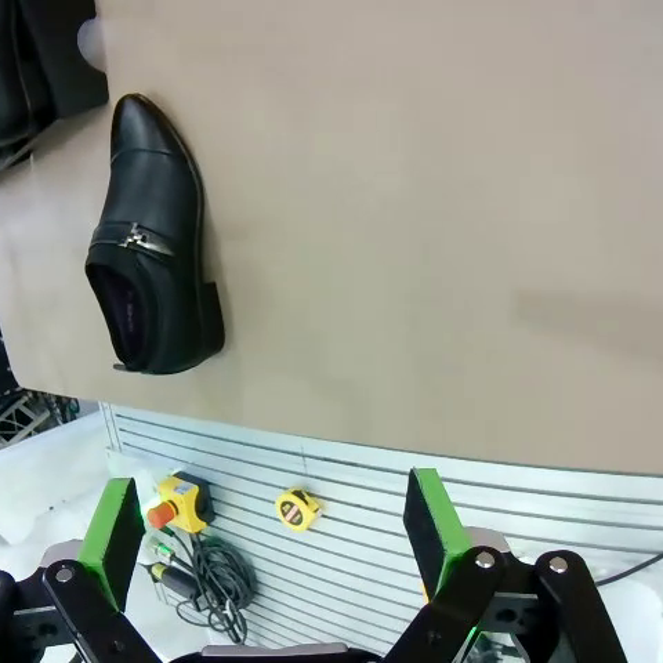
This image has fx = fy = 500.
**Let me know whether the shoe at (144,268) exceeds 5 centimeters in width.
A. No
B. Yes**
B. Yes

